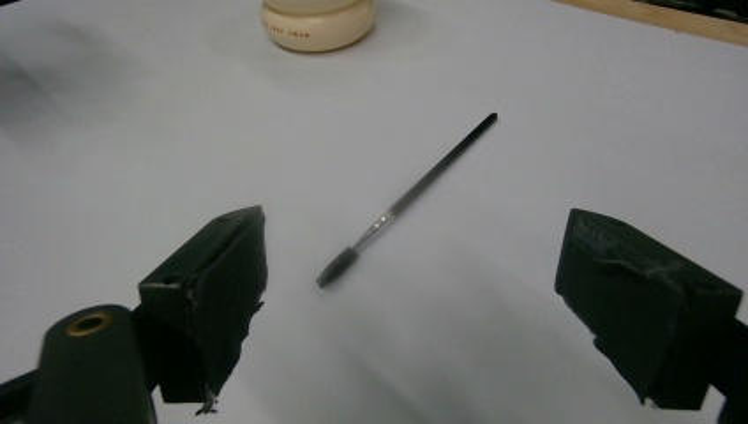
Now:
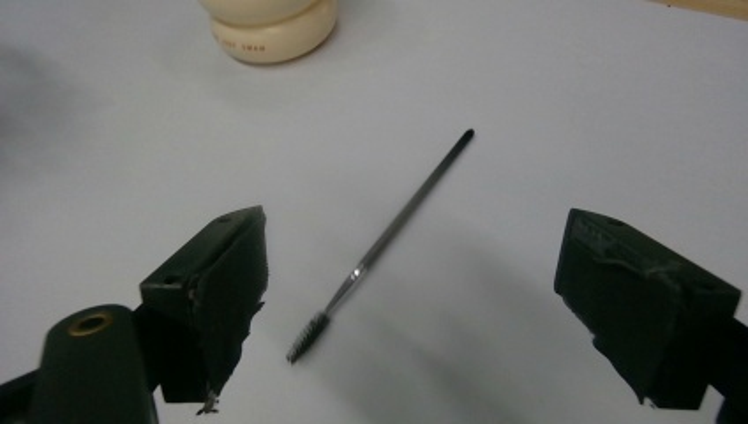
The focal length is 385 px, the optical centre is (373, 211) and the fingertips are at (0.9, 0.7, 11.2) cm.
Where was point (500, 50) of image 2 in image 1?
[522, 55]
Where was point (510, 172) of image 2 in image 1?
[529, 153]
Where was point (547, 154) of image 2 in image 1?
[563, 143]
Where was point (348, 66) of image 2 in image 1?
[383, 59]
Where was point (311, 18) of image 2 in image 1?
[353, 14]
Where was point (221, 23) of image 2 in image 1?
[271, 10]
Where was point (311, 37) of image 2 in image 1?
[351, 32]
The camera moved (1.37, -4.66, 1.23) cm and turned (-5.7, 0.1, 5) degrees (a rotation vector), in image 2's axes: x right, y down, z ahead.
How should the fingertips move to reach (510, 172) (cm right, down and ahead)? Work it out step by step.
Match in image 1: (529, 153)
Lens distortion: small
Without the rotation = (529, 153) rotated by (5.7, -0.1, -5) degrees = (524, 99)
Shift in y = 99 - 172 = -73 px
Pixels from centre = 99 - 211 = -112 px
Depth = (focal length × move down - pixels from centre × move ahead) / shift = (385 × (-4.66) - (-112) × 1.23) / (-73) = (-1794.1 - (-137.76)) / (-73) = -1656.34 / (-73) = 22.7 cm
Right of the camera = (x - centre x) × depth / focal length = (510 - 373) × 22.7 / 385 = 8.1 cm
Down from the camera = (y - centre y) × depth / focal length = (172 - 211) × 22.7 / 385 = -2.3 cm
Offset = (right, down, depth) - fingertips = (8.1, -2.3, 22.7) - (0.9, 0.7, 11.2) = (7.2, -3.0, 11.5) cm
Is that point where the fingertips would close? no
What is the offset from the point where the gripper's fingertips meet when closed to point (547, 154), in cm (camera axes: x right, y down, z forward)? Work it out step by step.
Match in image 1: (563, 143)
Lens distortion: small
Without the rotation = (563, 143) rotated by (5.7, -0.1, -5) degrees = (558, 86)
Shift in y = 86 - 154 = -68 px
Pixels from centre = 86 - 211 = -125 px
Depth = (focal length × move down - pixels from centre × move ahead) / shift = (385 × (-4.66) - (-125) × 1.23) / (-68) = (-1794.1 - (-153.75)) / (-68) = -1640.35 / (-68) = 24.1 cm
Right of the camera = (x - centre x) × depth / focal length = (547 - 373) × 24.1 / 385 = 10.9 cm
Down from the camera = (y - centre y) × depth / focal length = (154 - 211) × 24.1 / 385 = -3.6 cm
Offset = (right, down, depth) - fingertips = (10.9, -3.6, 24.1) - (0.9, 0.7, 11.2) = (10.0, -4.3, 12.9) cm
Is that point where the fingertips would close? no
